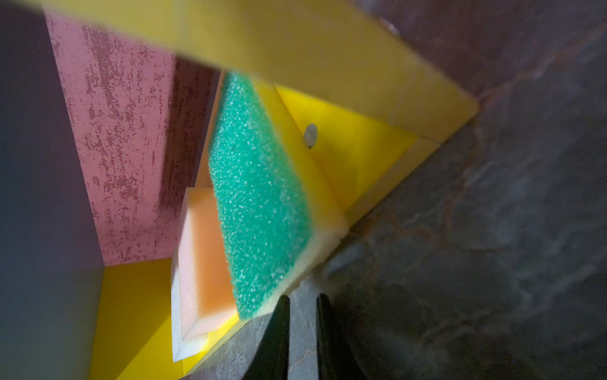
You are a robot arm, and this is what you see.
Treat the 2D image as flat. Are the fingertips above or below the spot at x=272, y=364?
above
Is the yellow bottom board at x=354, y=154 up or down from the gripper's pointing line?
up
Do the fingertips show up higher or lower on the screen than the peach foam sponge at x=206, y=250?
lower
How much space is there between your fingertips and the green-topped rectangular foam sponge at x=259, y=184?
around 53 millimetres
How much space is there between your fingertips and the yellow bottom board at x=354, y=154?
around 67 millimetres
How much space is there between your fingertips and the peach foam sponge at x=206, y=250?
around 94 millimetres
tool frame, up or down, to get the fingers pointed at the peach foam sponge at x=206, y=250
down
